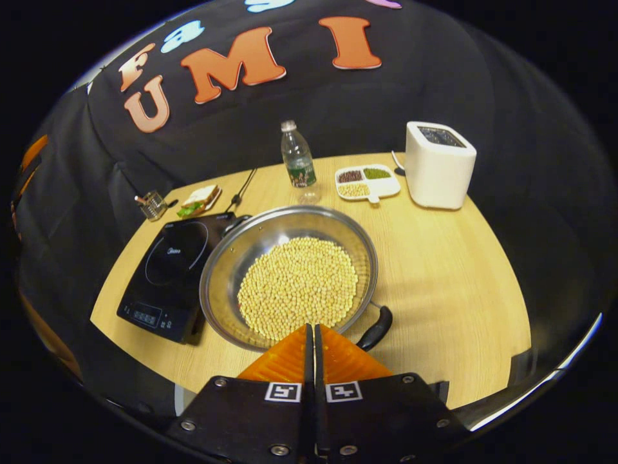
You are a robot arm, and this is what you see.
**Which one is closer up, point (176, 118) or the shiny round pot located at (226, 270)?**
That's the shiny round pot located at (226, 270).

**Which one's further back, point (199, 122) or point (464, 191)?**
Farther: point (199, 122)

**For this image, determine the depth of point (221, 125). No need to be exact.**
Its depth is about 60 centimeters.

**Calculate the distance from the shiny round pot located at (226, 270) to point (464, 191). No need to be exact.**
Close to 46 centimeters.

